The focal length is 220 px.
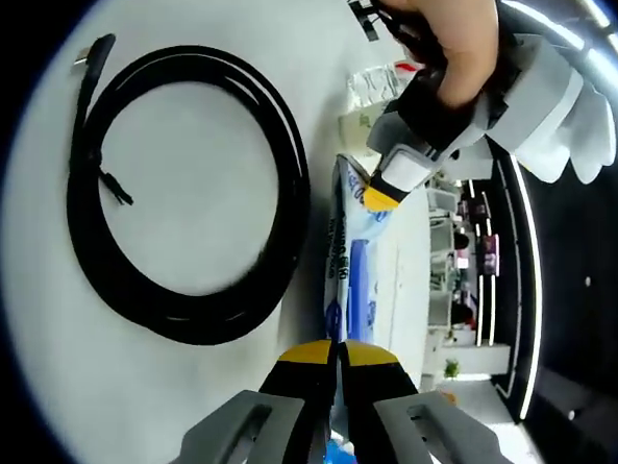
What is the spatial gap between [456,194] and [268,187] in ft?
9.635

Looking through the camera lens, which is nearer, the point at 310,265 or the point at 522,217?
the point at 310,265

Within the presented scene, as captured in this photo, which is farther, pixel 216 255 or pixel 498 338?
pixel 498 338

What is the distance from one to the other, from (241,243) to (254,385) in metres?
0.081

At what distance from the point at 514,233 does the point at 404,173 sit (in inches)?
196.63

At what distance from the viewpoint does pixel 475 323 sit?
341.2cm

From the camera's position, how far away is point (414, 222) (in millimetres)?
547

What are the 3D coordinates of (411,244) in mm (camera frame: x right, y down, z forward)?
(243, 29, 486)

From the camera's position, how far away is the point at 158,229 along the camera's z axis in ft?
0.242

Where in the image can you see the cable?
[184, 192]

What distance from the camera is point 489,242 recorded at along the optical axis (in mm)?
2286

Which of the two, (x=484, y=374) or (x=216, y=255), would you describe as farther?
(x=484, y=374)

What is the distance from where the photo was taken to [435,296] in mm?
2187

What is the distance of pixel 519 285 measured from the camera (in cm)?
281.0

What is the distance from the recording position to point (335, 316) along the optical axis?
4.73 inches

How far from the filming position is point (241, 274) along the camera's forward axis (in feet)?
0.350

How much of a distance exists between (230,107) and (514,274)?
17.224 feet

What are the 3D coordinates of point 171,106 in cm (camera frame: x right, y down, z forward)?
(-6.5, -5.7, 7.4)
